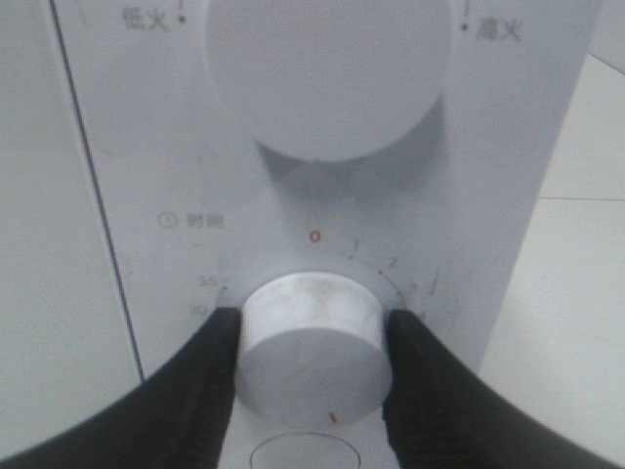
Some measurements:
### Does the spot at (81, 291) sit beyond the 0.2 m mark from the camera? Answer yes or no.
no

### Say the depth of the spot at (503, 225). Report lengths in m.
about 0.107 m

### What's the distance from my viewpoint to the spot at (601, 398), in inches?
about 9.2 in

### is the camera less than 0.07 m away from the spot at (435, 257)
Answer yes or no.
no

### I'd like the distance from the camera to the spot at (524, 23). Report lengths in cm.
about 8.4 cm

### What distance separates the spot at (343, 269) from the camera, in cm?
about 11.3 cm

